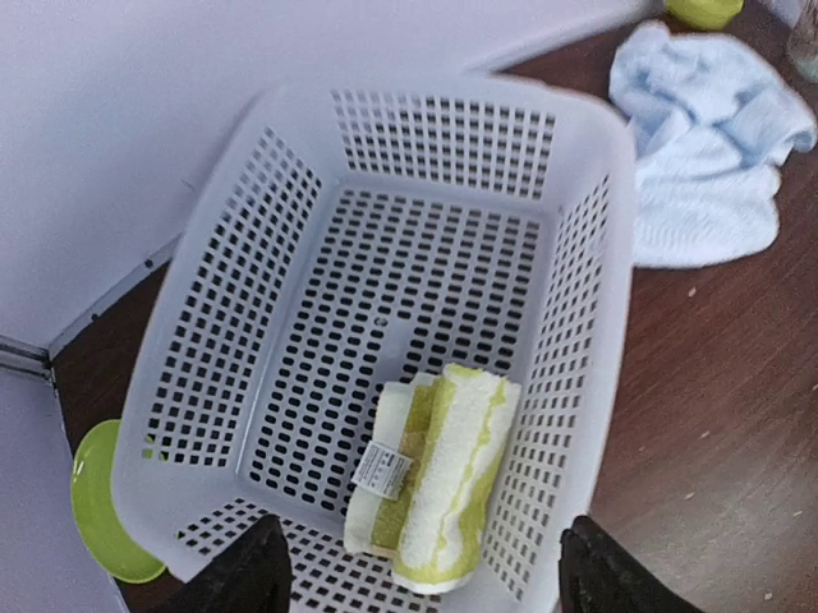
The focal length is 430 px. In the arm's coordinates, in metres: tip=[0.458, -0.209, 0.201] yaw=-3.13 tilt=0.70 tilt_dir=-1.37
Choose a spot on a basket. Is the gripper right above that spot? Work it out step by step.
Basket: at (390, 229)
Spot straight below the gripper: (463, 482)
Error right in the image ~ -0.058 m
Error up in the image ~ 0.181 m
Image right, in the arm's axes = (cos(yaw), sin(yaw)) = (cos(-3.13), sin(-3.13)) = (-1.000, -0.012)
Image up, in the arm's axes = (-sin(yaw), cos(yaw)) = (0.012, -1.000)
Move = error right * image right + error up * image up = -0.058 * (-1.000, -0.012) + 0.181 * (0.012, -1.000) = (0.060, -0.180) m
New position = tip + move = (0.458, -0.209) + (0.060, -0.180) = (0.518, -0.389) m
Distance to move = sqrt(0.060**2 + (-0.180)**2) = 0.190 m
Lined up (within 0.02 m)? 0.190 >= 0.02, so no
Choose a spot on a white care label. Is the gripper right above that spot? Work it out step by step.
White care label: at (381, 469)
Spot straight below the gripper: (463, 482)
Error right in the image ~ -0.053 m
Error up in the image ~ 0.004 m
Image right, in the arm's axes = (cos(yaw), sin(yaw)) = (cos(-3.13), sin(-3.13)) = (-1.000, -0.012)
Image up, in the arm's axes = (-sin(yaw), cos(yaw)) = (0.012, -1.000)
Move = error right * image right + error up * image up = -0.053 * (-1.000, -0.012) + 0.004 * (0.012, -1.000) = (0.053, -0.003) m
New position = tip + move = (0.458, -0.209) + (0.053, -0.003) = (0.511, -0.212) m
Distance to move = sqrt(0.053**2 + (-0.003)**2) = 0.053 m
Lined up (within 0.02 m)? 0.053 >= 0.02, so no
